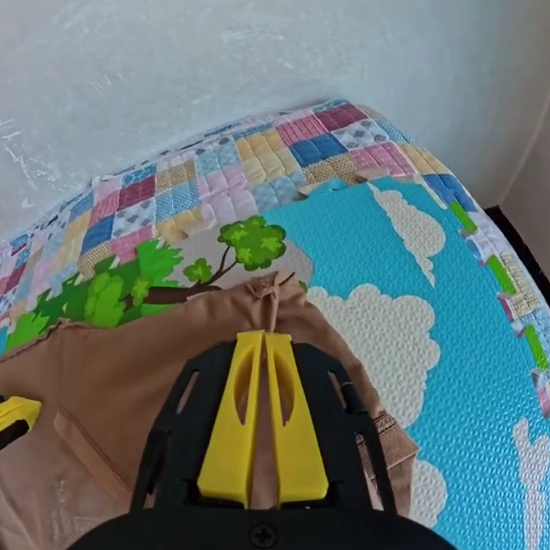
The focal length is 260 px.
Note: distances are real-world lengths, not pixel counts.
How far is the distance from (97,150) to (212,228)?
45.9cm

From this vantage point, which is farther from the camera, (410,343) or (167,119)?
(167,119)

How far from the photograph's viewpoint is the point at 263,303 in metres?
0.259

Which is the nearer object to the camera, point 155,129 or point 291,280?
point 291,280

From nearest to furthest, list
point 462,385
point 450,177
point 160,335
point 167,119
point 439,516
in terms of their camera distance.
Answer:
point 439,516, point 462,385, point 160,335, point 450,177, point 167,119

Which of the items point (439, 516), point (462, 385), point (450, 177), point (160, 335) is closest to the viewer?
point (439, 516)

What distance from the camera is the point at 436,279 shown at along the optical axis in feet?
0.882

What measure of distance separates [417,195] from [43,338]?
64.8 centimetres

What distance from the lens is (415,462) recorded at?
0.564 feet

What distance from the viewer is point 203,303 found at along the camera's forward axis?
0.946ft

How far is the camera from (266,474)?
7.05 inches

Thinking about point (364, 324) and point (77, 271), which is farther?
point (77, 271)

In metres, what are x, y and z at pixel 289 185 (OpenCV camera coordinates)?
(0.024, -0.153, 0.435)

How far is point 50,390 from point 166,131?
2.012 ft

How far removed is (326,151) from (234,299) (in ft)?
1.135

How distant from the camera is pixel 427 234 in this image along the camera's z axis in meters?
0.305

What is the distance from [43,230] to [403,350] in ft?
2.999

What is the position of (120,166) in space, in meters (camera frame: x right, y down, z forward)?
(-0.399, -0.308, 0.604)

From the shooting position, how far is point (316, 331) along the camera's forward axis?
0.244 metres

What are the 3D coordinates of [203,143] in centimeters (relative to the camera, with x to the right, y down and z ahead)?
(-16.0, -31.4, 57.1)

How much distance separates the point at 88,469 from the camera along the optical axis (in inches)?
8.13

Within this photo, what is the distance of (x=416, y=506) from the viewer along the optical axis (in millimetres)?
148

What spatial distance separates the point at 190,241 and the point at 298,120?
37.9cm
